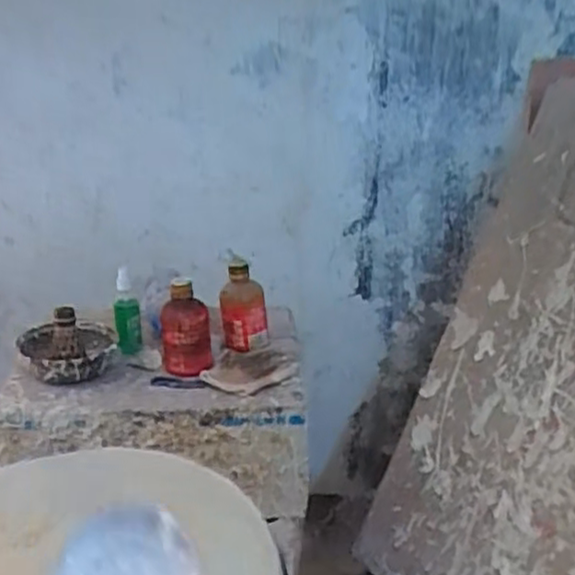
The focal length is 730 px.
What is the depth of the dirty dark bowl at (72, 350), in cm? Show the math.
Edge pixels: (15, 344), (116, 344)
Real size ≈ 14.6 cm
Size in pixels = 116 − 15 = 101 px
Depth = focal length × real size / size in pixels = 730 × 14.6 / 101 = 105.5 cm
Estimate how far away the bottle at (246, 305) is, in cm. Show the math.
Edge pixels: (237, 259), (248, 351)
Real size ≈ 14.1 cm
Size in pixels = √((248 − 237)² + (351 − 259)²) = 93 px
Depth = focal length × real size / size in pixels = 730 × 14.1 / 93 = 110.7 cm
